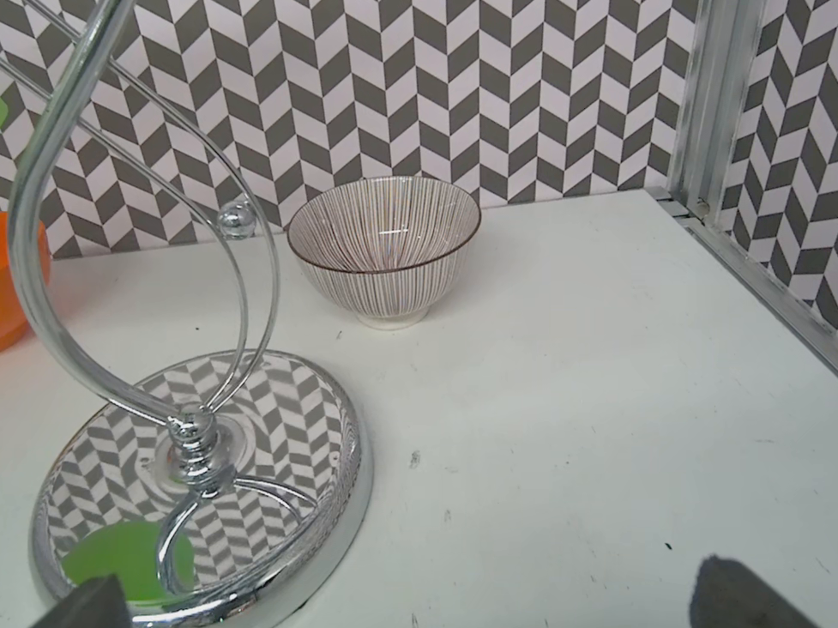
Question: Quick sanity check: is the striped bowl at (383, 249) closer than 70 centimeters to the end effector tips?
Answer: yes

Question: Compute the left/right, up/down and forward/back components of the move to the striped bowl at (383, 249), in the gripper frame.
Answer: 2.1 centimeters to the right, 9.3 centimeters down, 31.2 centimeters forward

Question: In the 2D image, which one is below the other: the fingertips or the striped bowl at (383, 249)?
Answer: the fingertips

